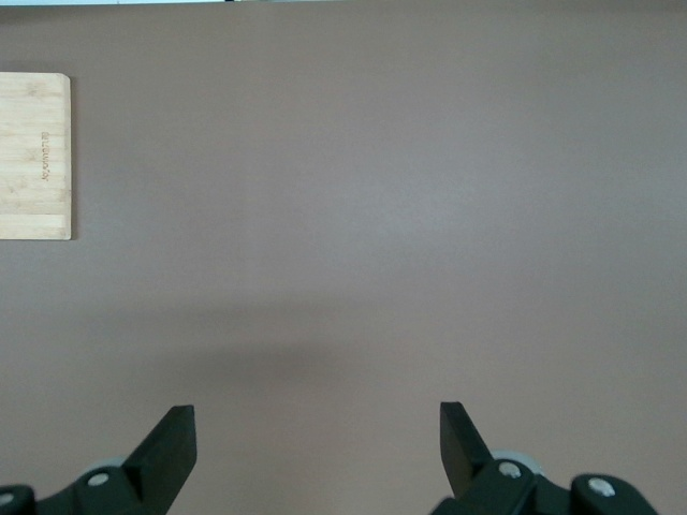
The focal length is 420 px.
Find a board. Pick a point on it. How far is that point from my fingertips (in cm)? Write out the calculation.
Where the fingertips would meet: at (318, 410), depth ≈ 16.4 cm
Board: at (34, 99), depth ≈ 59.5 cm
Ahead = object depth - fingertip depth = 59.5 - 16.4 = 43.1 cm
Right of the fingertips ≈ -44.0 cm
Down from the fingertips ≈ -29.1 cm
Straight-line distance = sqrt(ahead^2 + right^2 + down^2) = sqrt(43.1^2 + (-44.0)^2 + (-29.1)^2) = 68.1 cm
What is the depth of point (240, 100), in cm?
60.6
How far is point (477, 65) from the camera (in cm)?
60.2
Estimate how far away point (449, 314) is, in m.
0.616
